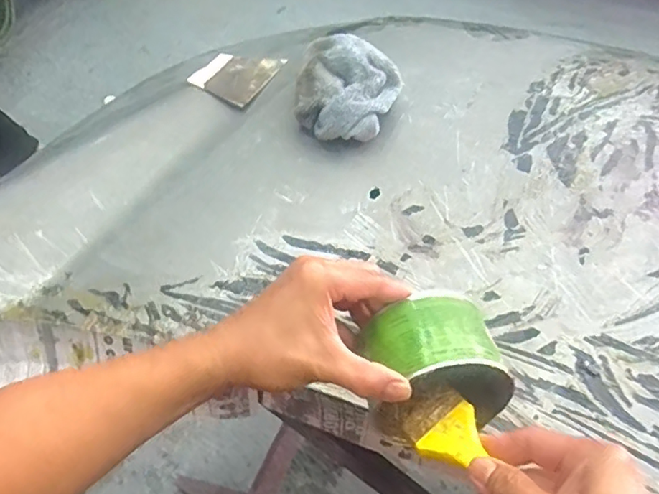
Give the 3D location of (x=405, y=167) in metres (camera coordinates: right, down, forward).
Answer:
(0.089, -0.093, 0.630)

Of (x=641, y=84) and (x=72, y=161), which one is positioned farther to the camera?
(x=641, y=84)

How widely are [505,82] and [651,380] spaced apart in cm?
43.2

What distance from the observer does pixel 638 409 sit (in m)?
0.453

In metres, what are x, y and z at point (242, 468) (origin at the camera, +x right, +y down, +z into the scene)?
(-0.217, 0.555, 1.350)

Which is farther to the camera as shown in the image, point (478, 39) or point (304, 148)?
point (478, 39)

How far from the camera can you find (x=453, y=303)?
14.82 inches

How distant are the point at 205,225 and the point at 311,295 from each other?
0.938 feet

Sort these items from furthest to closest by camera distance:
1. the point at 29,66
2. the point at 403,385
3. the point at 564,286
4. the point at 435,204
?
1. the point at 29,66
2. the point at 435,204
3. the point at 564,286
4. the point at 403,385

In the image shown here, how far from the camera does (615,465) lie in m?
0.277

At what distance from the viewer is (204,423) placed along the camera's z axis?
1.435m

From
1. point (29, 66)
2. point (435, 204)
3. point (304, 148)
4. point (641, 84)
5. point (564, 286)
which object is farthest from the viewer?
point (29, 66)

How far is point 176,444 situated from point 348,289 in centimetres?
125.5

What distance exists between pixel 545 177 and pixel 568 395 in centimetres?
26.1

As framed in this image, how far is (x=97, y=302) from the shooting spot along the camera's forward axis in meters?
0.538

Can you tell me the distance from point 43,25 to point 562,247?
8.448 ft

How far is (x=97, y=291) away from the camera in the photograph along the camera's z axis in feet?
1.793

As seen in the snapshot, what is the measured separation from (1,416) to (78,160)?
1.334ft

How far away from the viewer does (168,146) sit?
0.670 m

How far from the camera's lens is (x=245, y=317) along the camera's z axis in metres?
0.349

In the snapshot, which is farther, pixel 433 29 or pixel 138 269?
pixel 433 29

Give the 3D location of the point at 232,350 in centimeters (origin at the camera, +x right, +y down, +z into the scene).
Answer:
(-6.2, 6.6, 34.1)

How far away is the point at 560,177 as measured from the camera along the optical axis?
0.617m
